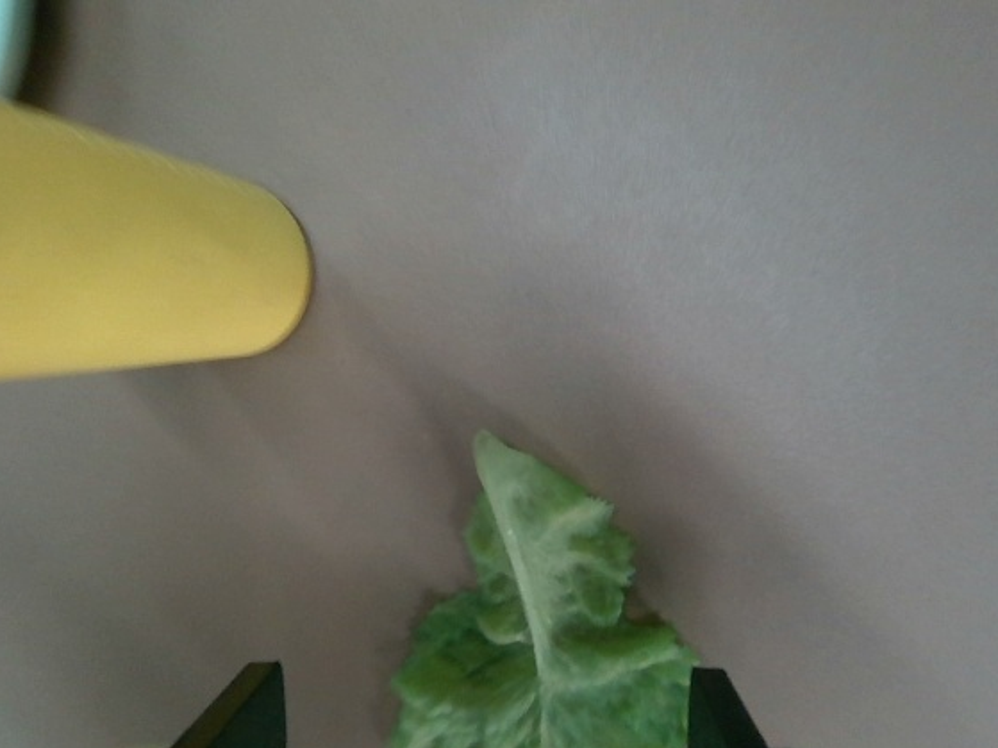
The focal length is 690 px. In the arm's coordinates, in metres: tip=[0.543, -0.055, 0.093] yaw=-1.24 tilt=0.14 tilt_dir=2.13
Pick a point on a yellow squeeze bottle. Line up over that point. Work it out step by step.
Yellow squeeze bottle: at (115, 254)
Where the gripper would land: (532, 580)
Gap right in the picture ≈ -0.085 m
Gap up in the picture ≈ 0.102 m
Picture right, in the arm's axes = (cos(yaw), sin(yaw)) = (cos(-1.24), sin(-1.24)) = (0.325, -0.946)
Picture up, in the arm's axes = (-sin(yaw), cos(yaw)) = (0.946, 0.325)
Move = gap right * picture right + gap up * picture up = -0.085 * (0.325, -0.946) + 0.102 * (0.946, 0.325) = (0.069, 0.114) m
Goal = tip + move = (0.543, -0.055) + (0.069, 0.114) = (0.612, 0.059) m
Distance to move = sqrt(0.069^2 + 0.114^2) = 0.133 m
Lined up already (within 0.02 m)? 0.133 >= 0.02, so no
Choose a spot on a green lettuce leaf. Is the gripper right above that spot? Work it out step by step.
Green lettuce leaf: at (540, 731)
Where the gripper would land: (532, 580)
Gap right in the picture ≈ 0.000 m
Gap up in the picture ≈ -0.061 m
Picture right, in the arm's axes = (cos(yaw), sin(yaw)) = (cos(-1.24), sin(-1.24)) = (0.325, -0.946)
Picture up, in the arm's axes = (-sin(yaw), cos(yaw)) = (0.946, 0.325)
Move = gap right * picture right + gap up * picture up = 0.000 * (0.325, -0.946) + (-0.061) * (0.946, 0.325) = (-0.058, -0.020) m
Goal = tip + move = (0.543, -0.055) + (-0.058, -0.020) = (0.485, -0.075) m
Distance to move = sqrt((-0.058)^2 + (-0.020)^2) = 0.061 m
Lined up (within 0.02 m)? 0.061 >= 0.02, so no
